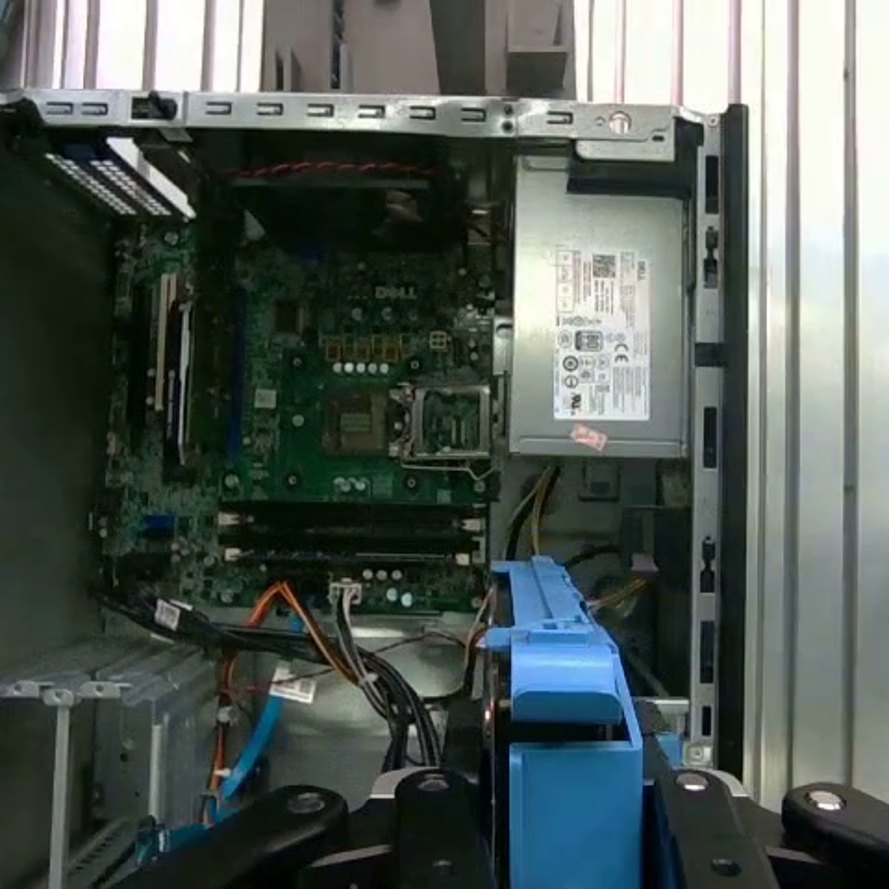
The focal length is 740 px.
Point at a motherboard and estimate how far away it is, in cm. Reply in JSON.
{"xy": [302, 434], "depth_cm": 46.3}
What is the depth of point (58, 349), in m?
0.400
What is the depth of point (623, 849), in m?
0.114
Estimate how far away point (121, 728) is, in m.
0.464
